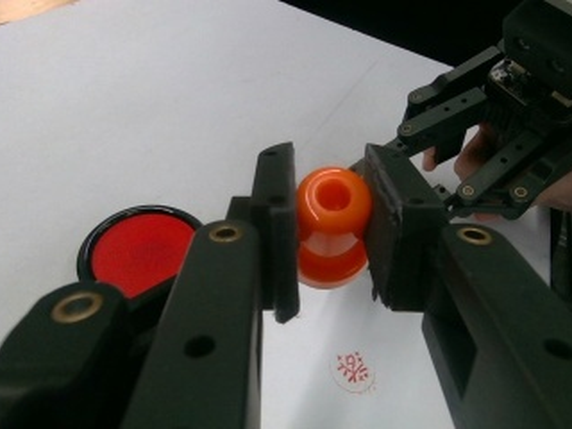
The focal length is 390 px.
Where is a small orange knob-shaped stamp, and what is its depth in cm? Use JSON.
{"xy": [335, 202], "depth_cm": 10.0}
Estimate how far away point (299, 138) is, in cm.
31.6
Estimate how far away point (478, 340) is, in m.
0.059
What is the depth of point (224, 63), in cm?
37.0
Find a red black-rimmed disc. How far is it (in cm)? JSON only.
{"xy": [133, 254], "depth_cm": 20.3}
